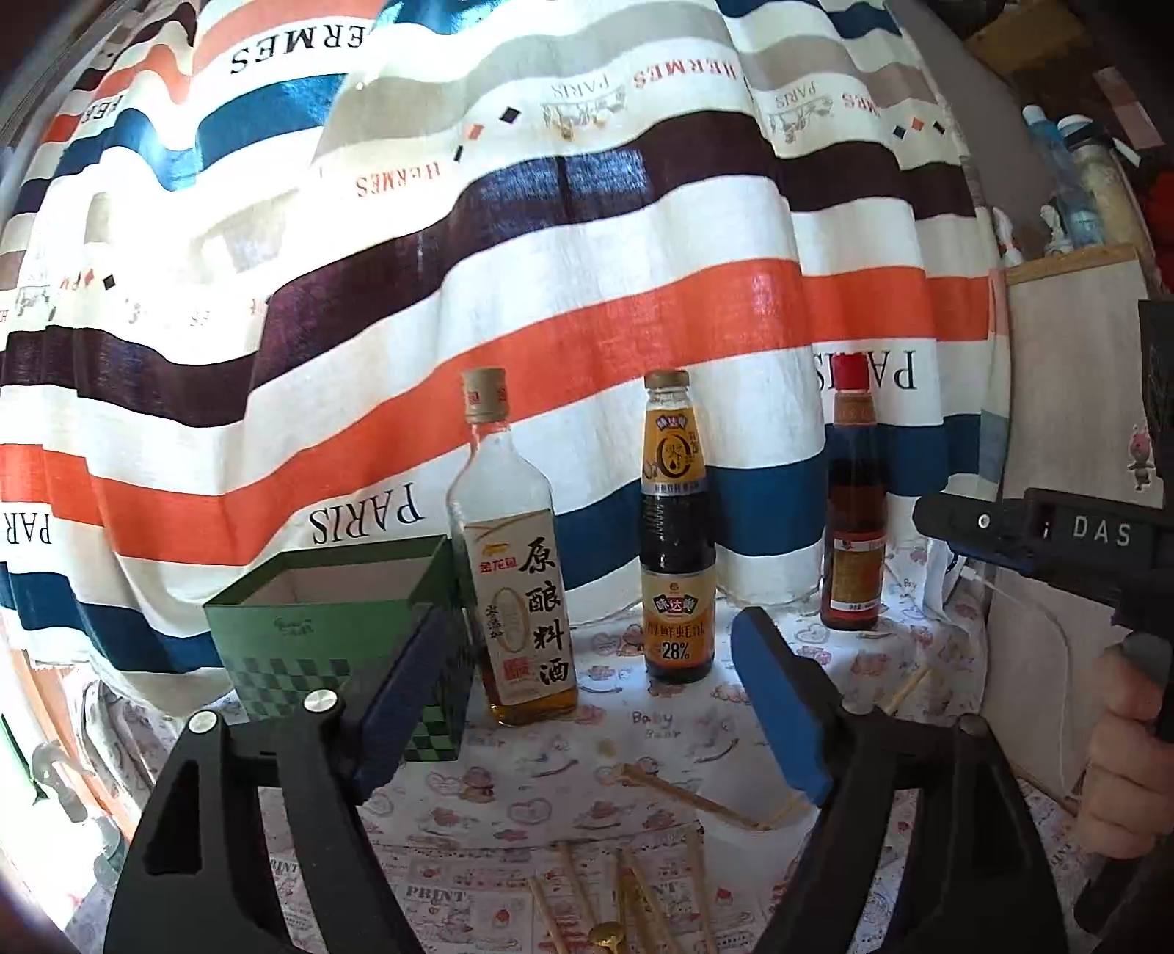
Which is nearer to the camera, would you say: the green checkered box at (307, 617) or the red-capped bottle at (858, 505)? The green checkered box
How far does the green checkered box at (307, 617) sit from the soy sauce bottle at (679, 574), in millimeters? Around 258mm
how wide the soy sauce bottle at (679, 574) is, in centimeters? Around 5.3cm
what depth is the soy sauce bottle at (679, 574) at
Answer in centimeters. Around 32.3cm
